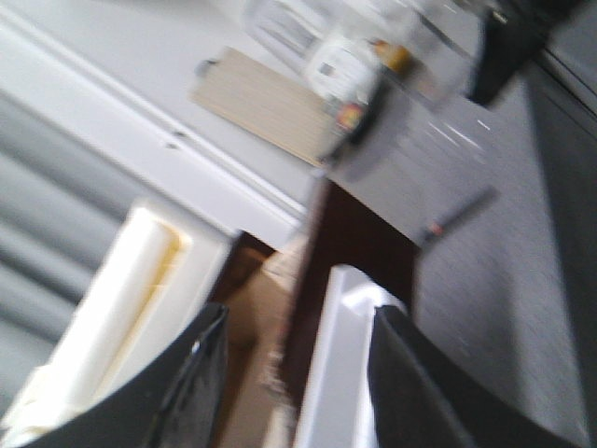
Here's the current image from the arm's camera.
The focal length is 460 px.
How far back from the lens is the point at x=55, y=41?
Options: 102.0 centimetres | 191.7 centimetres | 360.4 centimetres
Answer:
102.0 centimetres
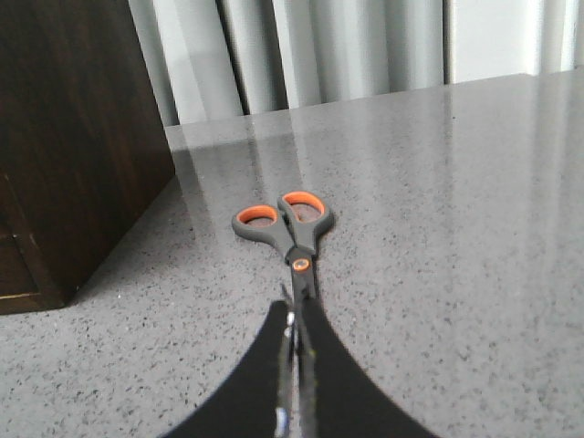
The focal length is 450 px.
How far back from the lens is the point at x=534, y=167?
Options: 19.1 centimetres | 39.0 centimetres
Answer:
39.0 centimetres
